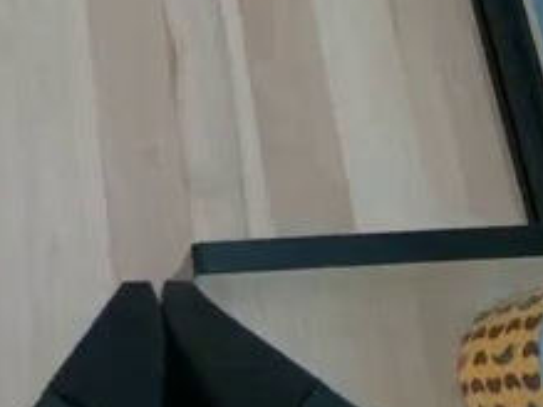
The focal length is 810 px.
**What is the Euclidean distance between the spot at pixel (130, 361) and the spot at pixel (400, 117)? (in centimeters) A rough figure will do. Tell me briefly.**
About 45 cm apart.

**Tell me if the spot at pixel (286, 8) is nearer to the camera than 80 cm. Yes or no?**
yes

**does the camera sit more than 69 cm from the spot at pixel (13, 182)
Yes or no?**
no

